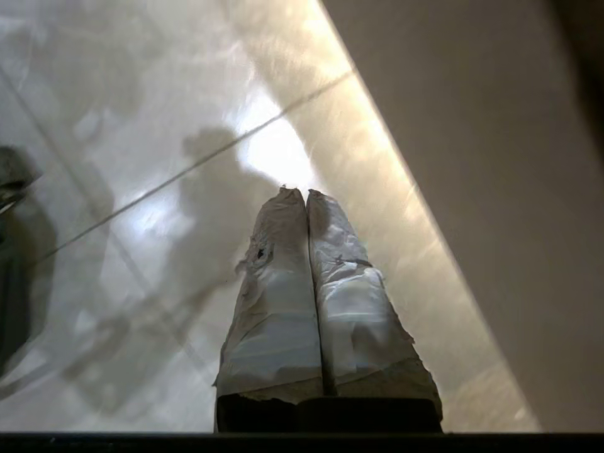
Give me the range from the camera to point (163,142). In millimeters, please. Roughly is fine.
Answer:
602 mm
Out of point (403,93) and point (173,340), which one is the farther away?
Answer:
point (173,340)
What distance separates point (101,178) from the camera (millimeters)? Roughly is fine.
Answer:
603 mm
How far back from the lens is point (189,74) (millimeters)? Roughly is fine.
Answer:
588 mm
